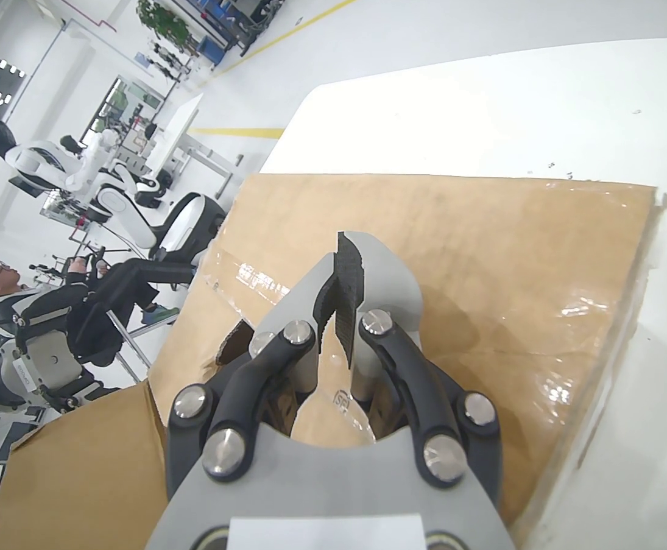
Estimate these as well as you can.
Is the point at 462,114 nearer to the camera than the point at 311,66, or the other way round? the point at 462,114
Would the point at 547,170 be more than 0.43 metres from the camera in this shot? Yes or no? no
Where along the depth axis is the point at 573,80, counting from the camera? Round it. 0.25 metres
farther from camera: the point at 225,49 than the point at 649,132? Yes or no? yes
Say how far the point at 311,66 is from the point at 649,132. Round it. 2.74 metres
